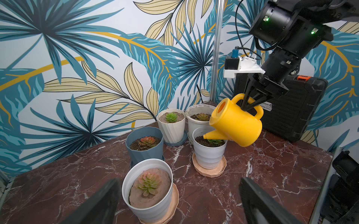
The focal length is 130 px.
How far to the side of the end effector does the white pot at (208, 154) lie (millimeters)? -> Right by 102mm
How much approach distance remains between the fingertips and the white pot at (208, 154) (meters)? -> Approximately 0.262m
